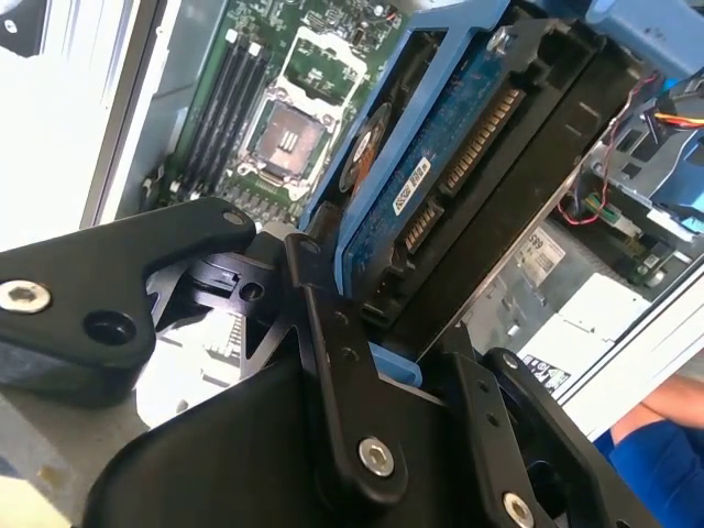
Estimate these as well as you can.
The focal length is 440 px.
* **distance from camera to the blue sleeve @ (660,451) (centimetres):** 76.1
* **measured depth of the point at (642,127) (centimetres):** 34.1
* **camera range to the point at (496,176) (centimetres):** 9.1
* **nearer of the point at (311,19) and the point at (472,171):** point at (472,171)
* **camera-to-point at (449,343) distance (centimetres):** 11.6
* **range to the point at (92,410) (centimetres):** 6.4
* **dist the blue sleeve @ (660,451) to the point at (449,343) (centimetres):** 88.7
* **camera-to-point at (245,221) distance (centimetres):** 11.1
